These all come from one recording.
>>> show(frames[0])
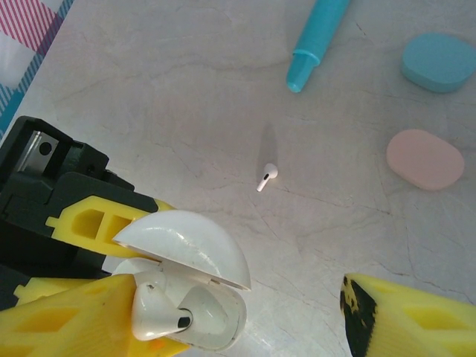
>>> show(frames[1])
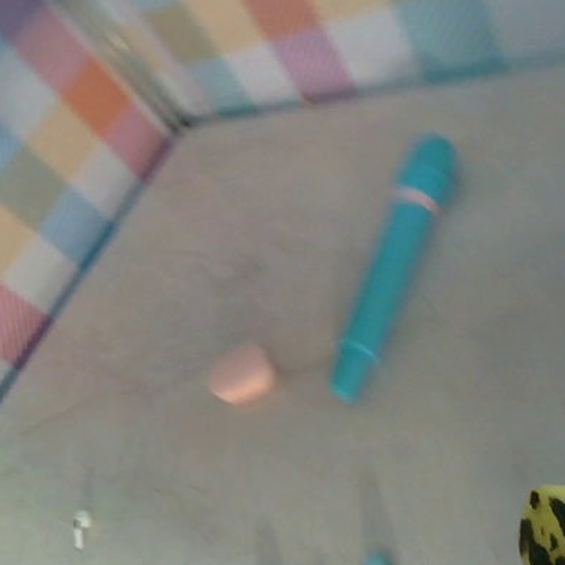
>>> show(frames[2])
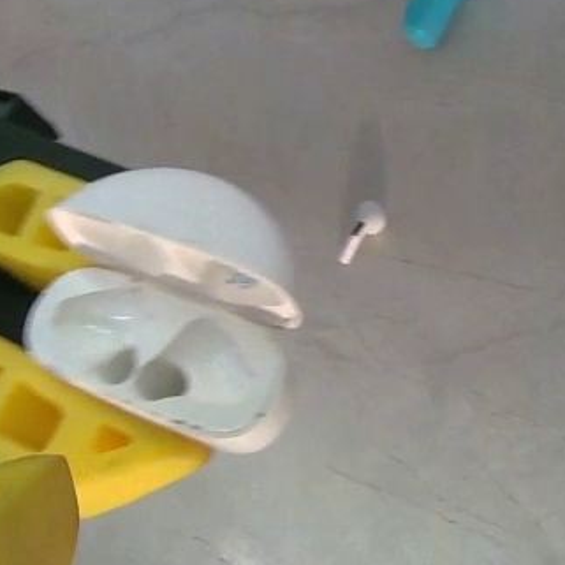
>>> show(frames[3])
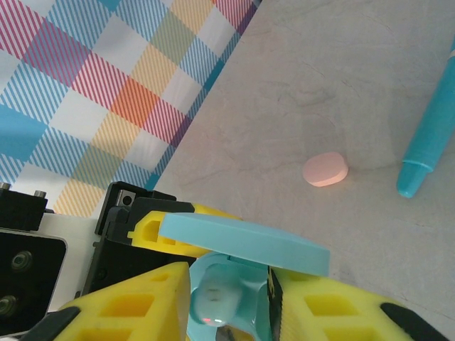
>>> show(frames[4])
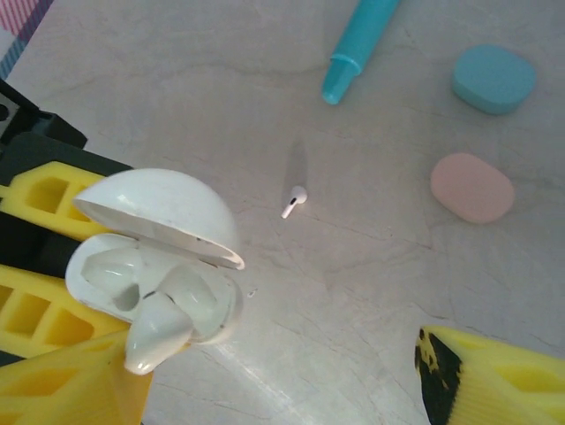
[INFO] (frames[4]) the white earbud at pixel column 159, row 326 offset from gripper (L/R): Left by 0.03 metres
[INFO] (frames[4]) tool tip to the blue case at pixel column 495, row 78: 0.28 metres
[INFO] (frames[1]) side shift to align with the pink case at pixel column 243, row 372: Right by 0.01 metres
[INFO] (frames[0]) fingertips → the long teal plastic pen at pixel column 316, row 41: 0.29 metres
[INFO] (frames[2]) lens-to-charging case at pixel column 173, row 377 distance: 0.12 metres
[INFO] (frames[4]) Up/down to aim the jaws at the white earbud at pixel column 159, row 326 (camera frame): Up
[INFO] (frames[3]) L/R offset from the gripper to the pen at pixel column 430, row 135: Right by 0.22 metres
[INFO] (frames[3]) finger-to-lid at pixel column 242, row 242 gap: 0.02 metres
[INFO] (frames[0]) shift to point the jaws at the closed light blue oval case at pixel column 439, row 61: Right by 0.18 metres / up by 0.05 metres
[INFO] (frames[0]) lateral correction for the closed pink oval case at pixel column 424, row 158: Right
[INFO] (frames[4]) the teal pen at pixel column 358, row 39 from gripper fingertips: 0.29 metres
